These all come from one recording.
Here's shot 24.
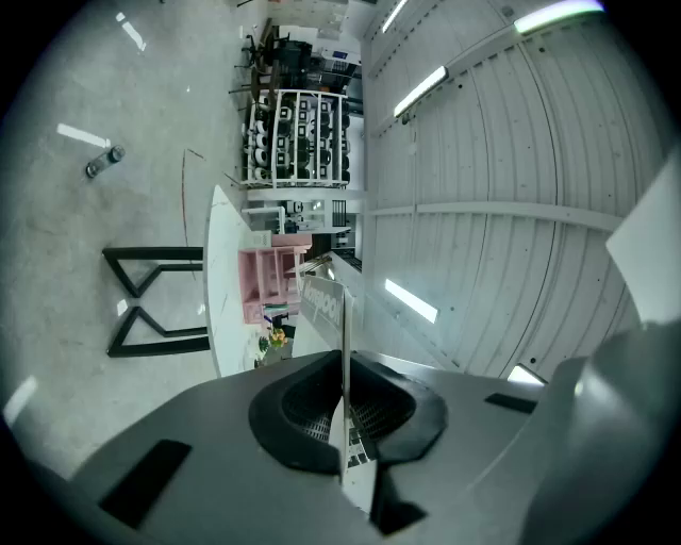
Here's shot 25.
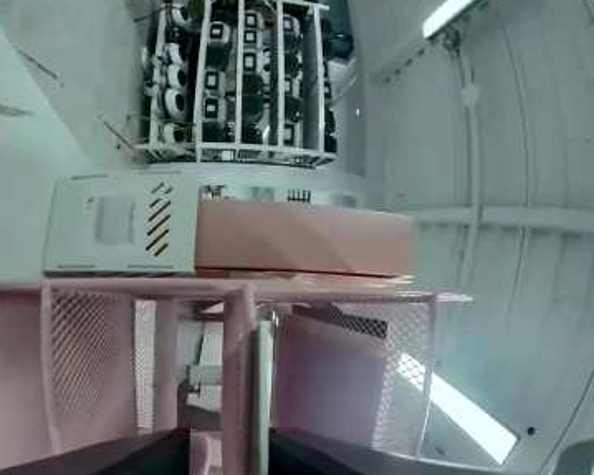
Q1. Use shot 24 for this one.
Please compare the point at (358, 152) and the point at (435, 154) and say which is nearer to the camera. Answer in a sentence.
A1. The point at (435, 154) is nearer.

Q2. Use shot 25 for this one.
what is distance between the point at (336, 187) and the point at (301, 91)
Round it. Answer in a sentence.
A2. It comes to 1.2 m.

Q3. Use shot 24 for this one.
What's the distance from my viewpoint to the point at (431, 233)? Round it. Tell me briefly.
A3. Around 2.2 m.

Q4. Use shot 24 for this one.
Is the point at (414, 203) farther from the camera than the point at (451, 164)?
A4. Yes

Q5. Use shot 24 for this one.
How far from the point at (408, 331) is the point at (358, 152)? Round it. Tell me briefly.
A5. Approximately 4.1 m.

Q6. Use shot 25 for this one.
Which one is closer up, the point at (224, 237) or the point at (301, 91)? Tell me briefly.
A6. Should be the point at (224, 237).

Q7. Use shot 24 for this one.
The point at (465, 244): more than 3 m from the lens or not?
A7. No

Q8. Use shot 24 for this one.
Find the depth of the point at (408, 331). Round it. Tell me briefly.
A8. 2.6 m, roughly.

